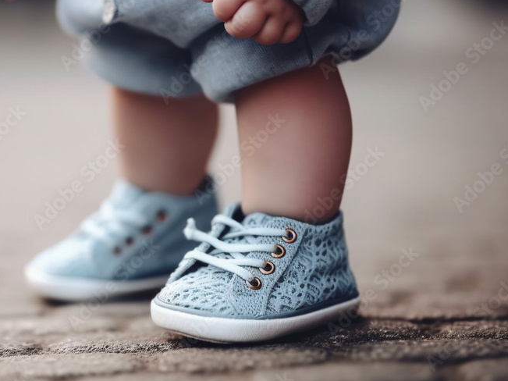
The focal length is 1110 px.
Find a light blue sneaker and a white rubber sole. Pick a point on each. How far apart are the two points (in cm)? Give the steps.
Light blue sneaker: at (257, 279), depth: about 67.0 cm
White rubber sole: at (243, 325), depth: about 65.5 cm
Difference across the image: about 2.8 cm
Depth difference = 67.0 - 65.5 = 1.5 cm
Total distance = sqrt(difference across the image^2 + depth difference^2) = sqrt(2.8^2 + 1.5^2) = 3.2 cm
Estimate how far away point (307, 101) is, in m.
0.694
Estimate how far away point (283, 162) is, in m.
0.692
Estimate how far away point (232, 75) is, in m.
0.694
